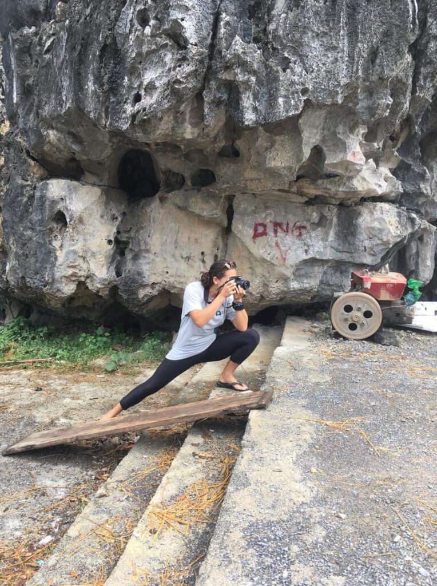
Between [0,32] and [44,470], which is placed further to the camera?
[0,32]

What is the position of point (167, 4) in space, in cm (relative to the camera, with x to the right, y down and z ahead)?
(-56, -319, 440)

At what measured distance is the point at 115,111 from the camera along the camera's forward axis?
490 cm

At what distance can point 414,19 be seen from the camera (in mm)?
4996

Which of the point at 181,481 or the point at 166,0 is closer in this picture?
the point at 181,481

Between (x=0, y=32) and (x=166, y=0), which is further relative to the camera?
(x=0, y=32)

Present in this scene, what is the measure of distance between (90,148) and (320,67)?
332 centimetres

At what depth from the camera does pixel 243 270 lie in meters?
6.80

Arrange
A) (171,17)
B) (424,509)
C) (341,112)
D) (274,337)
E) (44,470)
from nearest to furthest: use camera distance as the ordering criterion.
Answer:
(424,509)
(44,470)
(171,17)
(341,112)
(274,337)

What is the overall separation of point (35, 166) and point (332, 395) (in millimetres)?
5598

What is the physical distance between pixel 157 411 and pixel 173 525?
131 cm

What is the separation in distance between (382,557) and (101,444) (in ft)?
9.24

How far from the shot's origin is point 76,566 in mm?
2188

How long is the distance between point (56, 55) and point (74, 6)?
64 centimetres

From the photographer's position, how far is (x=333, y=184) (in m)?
5.97

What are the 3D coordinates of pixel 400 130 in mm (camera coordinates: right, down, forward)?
(3103, -2771, 6805)

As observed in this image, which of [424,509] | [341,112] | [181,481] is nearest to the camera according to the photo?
[424,509]

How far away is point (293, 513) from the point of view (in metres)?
2.10

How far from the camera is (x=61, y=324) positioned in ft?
26.0

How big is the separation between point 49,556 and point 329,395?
249cm

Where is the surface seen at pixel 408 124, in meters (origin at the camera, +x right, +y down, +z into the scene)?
(3.26, -2.89, 6.84)

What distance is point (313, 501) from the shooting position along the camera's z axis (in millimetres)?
2197

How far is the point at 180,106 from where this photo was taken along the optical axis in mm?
4707
